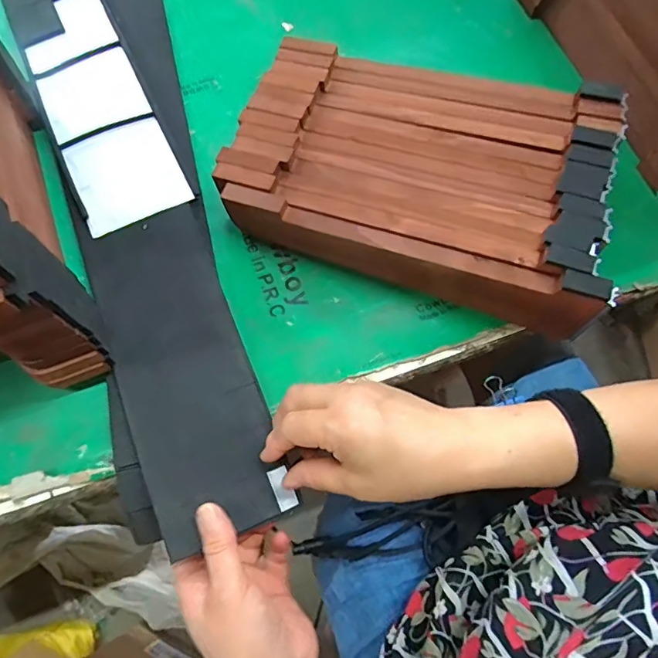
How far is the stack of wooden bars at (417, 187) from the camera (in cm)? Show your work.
Endpoints: (217, 155), (607, 221)
True span ≈ 33.3 cm
Span in the image = √((607 - 217)² + (221 - 155)²) = 396 px
Focal length ≈ 480 px
Distance from the camera = focal length × true span / span in the image = 480 × 33.3 / 396 = 40.4 cm
